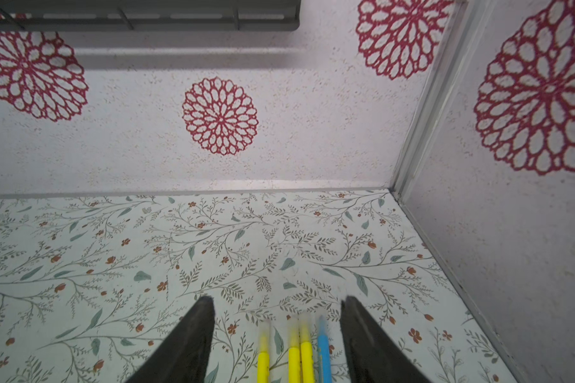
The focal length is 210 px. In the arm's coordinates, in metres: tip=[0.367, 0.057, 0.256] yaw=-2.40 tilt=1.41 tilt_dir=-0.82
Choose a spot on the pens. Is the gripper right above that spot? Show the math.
Pens: pixel (293, 359)
Spot straight below the gripper: below the picture
Error right in the picture ≈ 0.011 m
Error up in the picture ≈ 0.056 m
Picture right, in the arm's axes = (cos(yaw), sin(yaw)) = (cos(-2.40), sin(-2.40)) = (-0.737, -0.675)
Picture up, in the arm's axes = (-sin(yaw), cos(yaw)) = (0.675, -0.737)
Move = error right * picture right + error up * picture up = 0.011 * (-0.737, -0.675) + 0.056 * (0.675, -0.737) = (0.030, -0.049) m
Goal = tip + move = (0.367, 0.057) + (0.030, -0.049) = (0.397, 0.008) m
Distance to move = sqrt(0.030^2 + (-0.049)^2) = 0.057 m
Lined up (within 0.02 m)? 0.057 >= 0.02, so no
